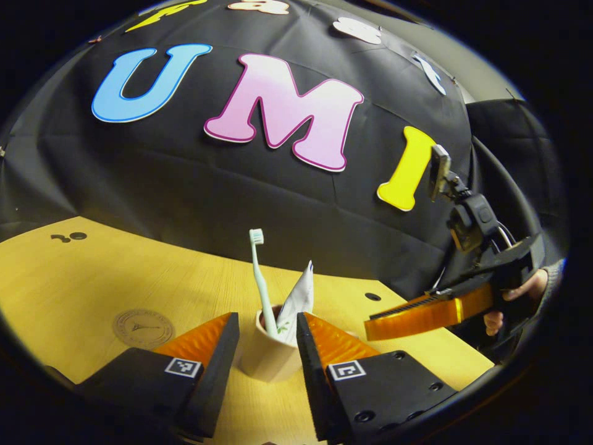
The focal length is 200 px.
**Checking: how far is the spot at x=343, y=211 from my camera right now?
(a) 345.9 cm
(b) 99.9 cm
(c) 185.9 cm
(d) 53.7 cm**
d

**Which object lies further away from the lens, the spot at x=221, y=122 or the spot at x=185, y=350?
(a) the spot at x=221, y=122
(b) the spot at x=185, y=350**
a

**Tell me how far into the scene the spot at x=133, y=208 sits, measured from the camera.
(a) 21.3 cm
(b) 10.9 cm
(c) 41.4 cm**
c

**For this photo, is the spot at x=116, y=306 or the spot at x=208, y=177 closer to the camera?
(a) the spot at x=208, y=177
(b) the spot at x=116, y=306**
b

**How far would I have to move to get from the spot at x=221, y=122 to the spot at x=208, y=177 in a straight line?
(a) 25.3 cm
(b) 42.0 cm
(c) 15.3 cm
(d) 9.2 cm**
c

**How far does the spot at x=249, y=157 lie from the point of view of this shot?
(a) 42.3 cm
(b) 61.2 cm**
a

**Could you work out the distance between the spot at x=116, y=306 and the spot at x=343, y=211?
(a) 56.9 cm
(b) 36.4 cm**
a

